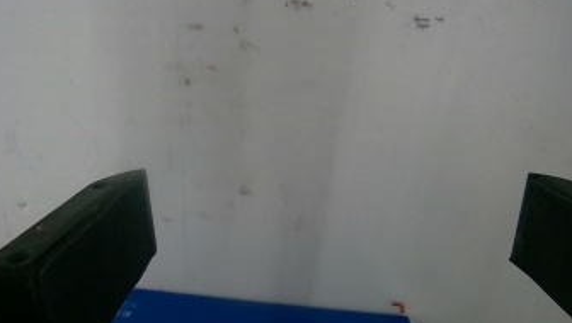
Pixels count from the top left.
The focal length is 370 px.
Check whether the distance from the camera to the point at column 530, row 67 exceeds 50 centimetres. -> No.
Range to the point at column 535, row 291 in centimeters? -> 24.4 centimetres.
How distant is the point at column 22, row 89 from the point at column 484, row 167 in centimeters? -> 28.4 centimetres.
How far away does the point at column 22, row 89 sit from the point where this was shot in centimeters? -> 22.5 centimetres.
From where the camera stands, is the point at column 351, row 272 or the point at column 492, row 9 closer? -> The point at column 492, row 9.
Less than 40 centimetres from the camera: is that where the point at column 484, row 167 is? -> Yes.
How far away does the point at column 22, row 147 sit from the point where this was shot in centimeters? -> 23.7 centimetres.
